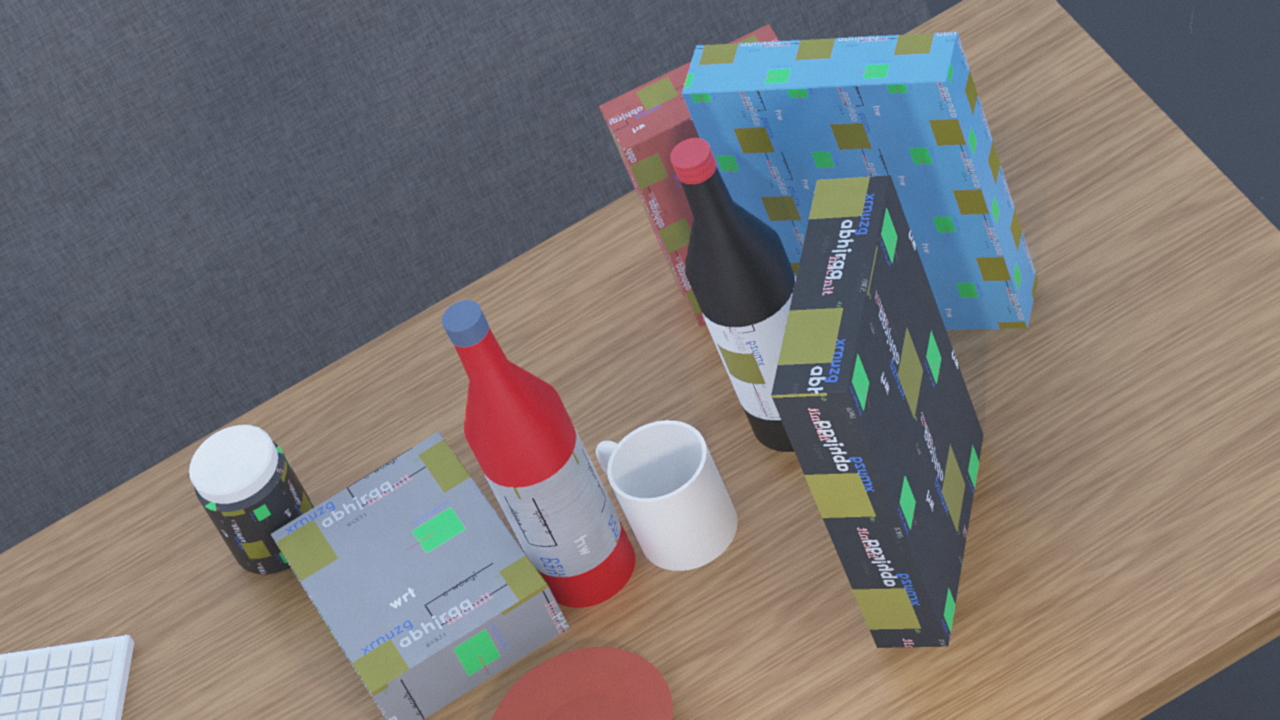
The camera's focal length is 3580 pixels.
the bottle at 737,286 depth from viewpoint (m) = 2.65
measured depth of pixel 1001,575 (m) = 2.64
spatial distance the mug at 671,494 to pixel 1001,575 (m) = 0.25
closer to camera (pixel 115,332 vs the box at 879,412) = box at 879,412
